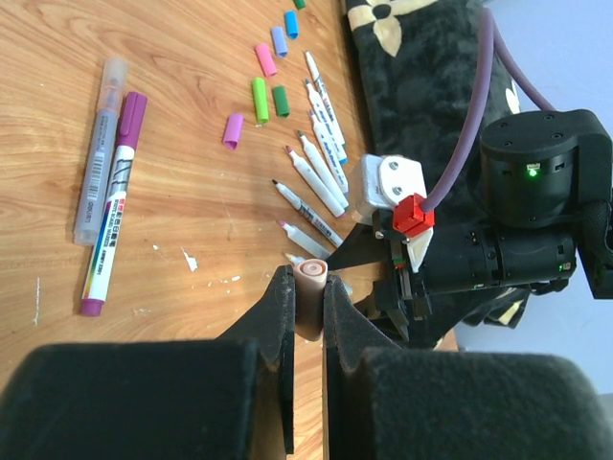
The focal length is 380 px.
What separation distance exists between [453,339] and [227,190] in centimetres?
61.2

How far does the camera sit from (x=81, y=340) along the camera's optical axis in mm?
188

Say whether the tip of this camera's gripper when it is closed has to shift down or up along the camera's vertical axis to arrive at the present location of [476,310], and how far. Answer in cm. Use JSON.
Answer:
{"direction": "down", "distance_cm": 9.2}

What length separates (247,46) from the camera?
368 millimetres

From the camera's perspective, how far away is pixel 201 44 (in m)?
0.311

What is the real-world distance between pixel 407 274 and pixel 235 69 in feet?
0.788

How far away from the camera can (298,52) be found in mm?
455

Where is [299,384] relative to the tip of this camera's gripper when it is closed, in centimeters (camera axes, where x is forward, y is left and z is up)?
(-8.3, 0.2, -0.9)

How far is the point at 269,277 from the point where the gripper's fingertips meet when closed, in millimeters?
176

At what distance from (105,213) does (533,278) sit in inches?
11.34

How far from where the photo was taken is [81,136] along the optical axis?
21.1 centimetres

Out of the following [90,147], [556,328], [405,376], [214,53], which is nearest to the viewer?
[405,376]

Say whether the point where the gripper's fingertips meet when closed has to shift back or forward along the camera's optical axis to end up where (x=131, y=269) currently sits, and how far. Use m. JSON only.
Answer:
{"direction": "forward", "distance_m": 0.069}

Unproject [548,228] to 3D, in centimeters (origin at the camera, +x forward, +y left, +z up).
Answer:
(26.1, -16.6, 0.3)

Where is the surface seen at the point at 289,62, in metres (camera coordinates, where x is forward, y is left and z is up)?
(0.431, 0.026, 0.197)

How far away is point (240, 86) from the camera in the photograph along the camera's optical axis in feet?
1.130

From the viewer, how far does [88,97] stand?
0.718 feet

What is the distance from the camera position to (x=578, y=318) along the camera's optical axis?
27.39 inches

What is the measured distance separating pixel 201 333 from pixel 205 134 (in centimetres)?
15.0

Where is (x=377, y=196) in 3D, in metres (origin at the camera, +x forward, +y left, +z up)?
(0.227, -0.040, 0.022)

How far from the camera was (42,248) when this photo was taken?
0.598 ft

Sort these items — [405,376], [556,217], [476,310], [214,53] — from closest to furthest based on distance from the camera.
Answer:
[405,376] < [556,217] < [214,53] < [476,310]

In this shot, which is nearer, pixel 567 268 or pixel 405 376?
pixel 405 376

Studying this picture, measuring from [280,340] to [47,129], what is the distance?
0.193 metres

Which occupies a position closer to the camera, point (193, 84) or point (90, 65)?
point (90, 65)

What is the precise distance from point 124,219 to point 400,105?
430 mm

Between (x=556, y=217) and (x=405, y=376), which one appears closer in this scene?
(x=405, y=376)
